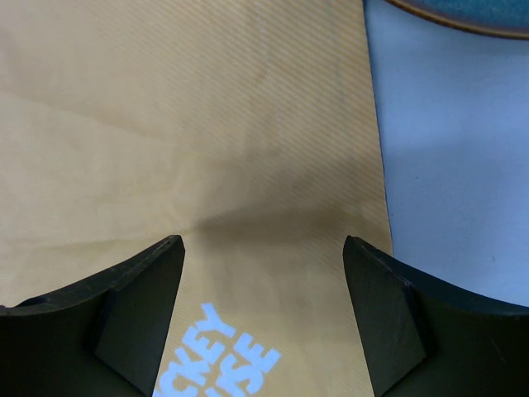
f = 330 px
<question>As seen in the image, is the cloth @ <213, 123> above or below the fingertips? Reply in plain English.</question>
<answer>In the image, the cloth @ <213, 123> is above the fingertips.</answer>
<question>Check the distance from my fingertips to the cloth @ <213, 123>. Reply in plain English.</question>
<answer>59 millimeters away.</answer>
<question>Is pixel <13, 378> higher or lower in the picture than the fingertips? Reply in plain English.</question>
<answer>Pixel <13, 378> is lower in the picture.</answer>
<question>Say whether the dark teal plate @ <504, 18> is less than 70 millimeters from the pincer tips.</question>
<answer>no</answer>
